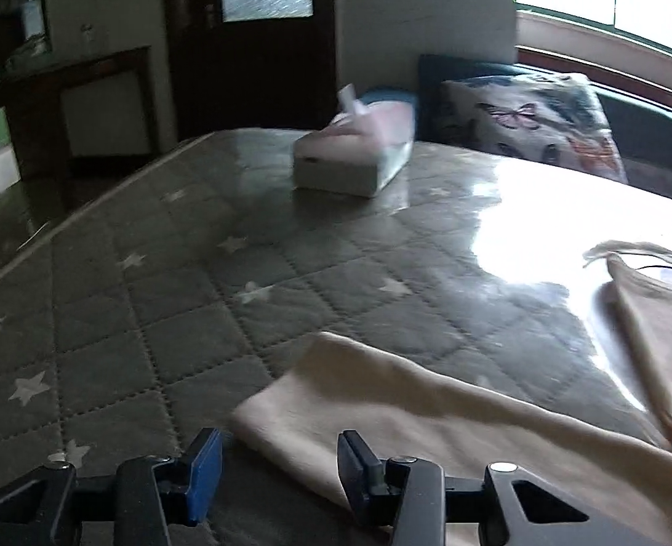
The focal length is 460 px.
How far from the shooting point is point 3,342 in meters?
0.235

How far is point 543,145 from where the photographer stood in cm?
137.7

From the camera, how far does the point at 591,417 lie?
20.2cm

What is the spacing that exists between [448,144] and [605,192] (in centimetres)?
114.5

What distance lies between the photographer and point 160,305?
0.272m

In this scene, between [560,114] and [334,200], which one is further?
[560,114]

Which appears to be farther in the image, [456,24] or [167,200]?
[456,24]

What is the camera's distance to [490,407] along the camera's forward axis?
0.646 ft

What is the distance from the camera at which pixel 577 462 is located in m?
0.174

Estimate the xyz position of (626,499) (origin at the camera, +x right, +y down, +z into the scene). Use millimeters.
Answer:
(132, 92, 154)

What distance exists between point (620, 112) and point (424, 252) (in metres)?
1.750

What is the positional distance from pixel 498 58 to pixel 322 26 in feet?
2.512

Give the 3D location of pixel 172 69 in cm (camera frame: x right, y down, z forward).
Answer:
(-79.2, -105.8, 206.9)

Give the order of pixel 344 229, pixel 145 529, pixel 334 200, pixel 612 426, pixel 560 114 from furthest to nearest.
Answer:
pixel 560 114
pixel 334 200
pixel 344 229
pixel 612 426
pixel 145 529

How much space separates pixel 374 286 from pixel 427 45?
1.795m

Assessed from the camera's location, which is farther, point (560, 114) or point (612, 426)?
point (560, 114)

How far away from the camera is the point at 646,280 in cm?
31.4

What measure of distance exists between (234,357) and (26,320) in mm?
155

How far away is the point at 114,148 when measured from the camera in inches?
91.88

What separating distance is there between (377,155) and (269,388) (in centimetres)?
25.9

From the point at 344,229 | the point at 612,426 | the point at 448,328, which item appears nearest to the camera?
the point at 612,426

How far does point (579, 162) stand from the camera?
1.369 m

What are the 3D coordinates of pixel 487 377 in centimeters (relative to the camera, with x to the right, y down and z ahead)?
(8.0, 5.2, 22.6)
